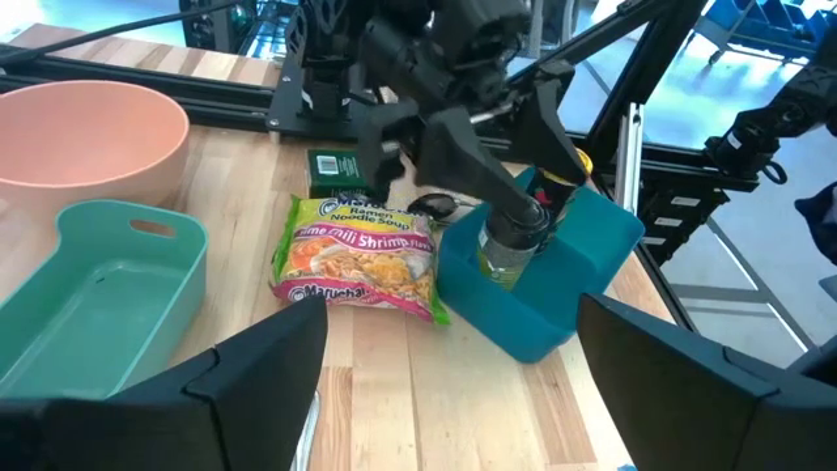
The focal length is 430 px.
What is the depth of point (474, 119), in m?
0.301
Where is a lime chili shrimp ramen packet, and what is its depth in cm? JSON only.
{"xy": [356, 255], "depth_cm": 34.3}
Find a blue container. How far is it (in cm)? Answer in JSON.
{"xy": [543, 267], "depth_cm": 44.1}
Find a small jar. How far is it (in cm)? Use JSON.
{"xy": [508, 242], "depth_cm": 31.5}
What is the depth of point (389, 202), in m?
0.459
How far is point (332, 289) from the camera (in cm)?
32.7
